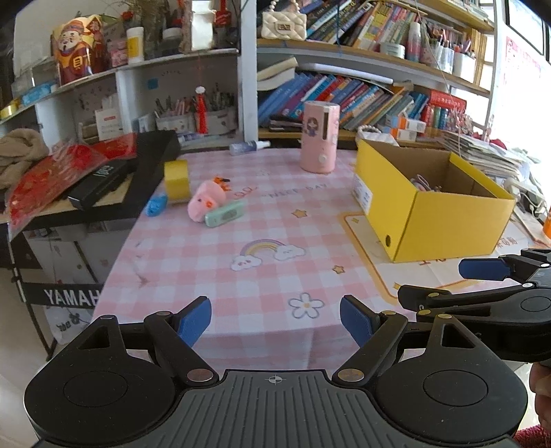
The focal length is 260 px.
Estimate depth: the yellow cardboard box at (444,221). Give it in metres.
about 0.303 m
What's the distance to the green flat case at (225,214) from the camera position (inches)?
about 16.1 in
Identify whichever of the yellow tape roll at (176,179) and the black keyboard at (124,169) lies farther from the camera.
the black keyboard
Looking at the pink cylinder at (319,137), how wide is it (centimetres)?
about 8.3 cm
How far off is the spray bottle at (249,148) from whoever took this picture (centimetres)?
about 68.2 cm
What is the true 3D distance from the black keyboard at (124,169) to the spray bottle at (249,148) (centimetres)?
about 33.9 cm
